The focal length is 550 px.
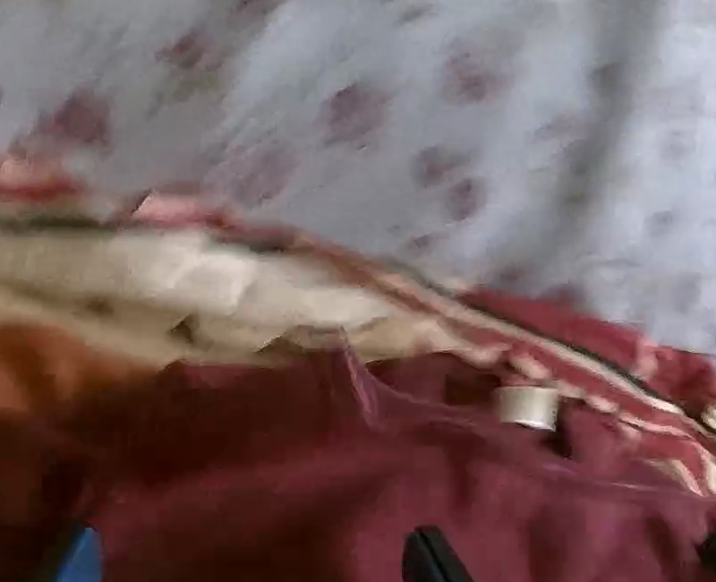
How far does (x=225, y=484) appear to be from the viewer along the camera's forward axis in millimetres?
136

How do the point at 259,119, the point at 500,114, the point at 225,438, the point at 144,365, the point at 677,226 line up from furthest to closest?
1. the point at 677,226
2. the point at 500,114
3. the point at 259,119
4. the point at 144,365
5. the point at 225,438

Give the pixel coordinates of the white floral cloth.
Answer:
(346, 39)

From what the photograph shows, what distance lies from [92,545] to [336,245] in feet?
0.576

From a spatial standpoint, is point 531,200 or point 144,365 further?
point 531,200

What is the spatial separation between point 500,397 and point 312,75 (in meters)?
0.153

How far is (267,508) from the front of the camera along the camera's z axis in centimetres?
13.6

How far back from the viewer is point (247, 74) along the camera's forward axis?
20.9 centimetres

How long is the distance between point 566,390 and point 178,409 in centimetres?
21.8

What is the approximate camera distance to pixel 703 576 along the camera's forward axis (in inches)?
8.58

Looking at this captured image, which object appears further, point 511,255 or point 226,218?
point 511,255

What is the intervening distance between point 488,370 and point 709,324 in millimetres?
239

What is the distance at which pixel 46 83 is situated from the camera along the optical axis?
18.4cm

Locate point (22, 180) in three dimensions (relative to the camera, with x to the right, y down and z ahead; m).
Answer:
(-0.128, -0.050, 0.187)

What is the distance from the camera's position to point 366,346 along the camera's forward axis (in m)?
0.228

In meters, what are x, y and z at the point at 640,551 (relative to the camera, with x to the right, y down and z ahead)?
(0.134, 0.106, 0.206)

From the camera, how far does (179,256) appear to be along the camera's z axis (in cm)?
20.0

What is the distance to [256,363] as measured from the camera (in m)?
0.208
